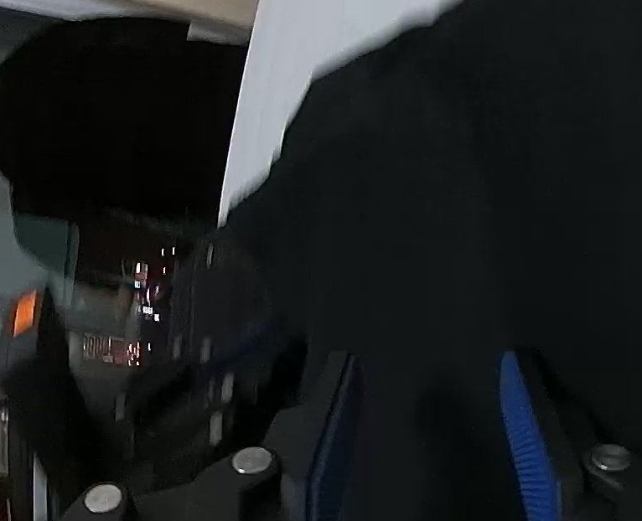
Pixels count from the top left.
[request] What distance separates the surface at (221, 69) from the camera (metres)? Roughly is fine. Return JSON.
[reply] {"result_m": 1.5}
[request] At what distance from the camera does the surface at (33, 105) appear (metres)? Roughly is fine. Return JSON.
[reply] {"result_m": 1.2}
[request] distance from camera to the surface at (181, 144) (metres)? Roughly is fine. Return JSON.
[reply] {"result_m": 1.4}
[request] The surface at (168, 54) — depth (metres)? Roughly is fine. Return JSON.
[reply] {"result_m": 1.5}
[request] Compute the depth of the surface at (112, 166) in camera coordinates. I need it in metres. Roughly is fine. Return JSON.
[reply] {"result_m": 1.3}
[request] Report the depth value at the surface at (131, 118). I need it in metres. Roughly is fine. Return JSON.
[reply] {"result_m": 1.3}
[request] What depth would a depth sensor at the camera report for the surface at (75, 128) (metres)? Roughly is fine. Return JSON.
[reply] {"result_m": 1.3}
[request] Measure the surface at (168, 54) to the surface at (131, 118), straight line. I need it in metres. Roughly is fine. Return JSON.
[reply] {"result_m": 0.3}
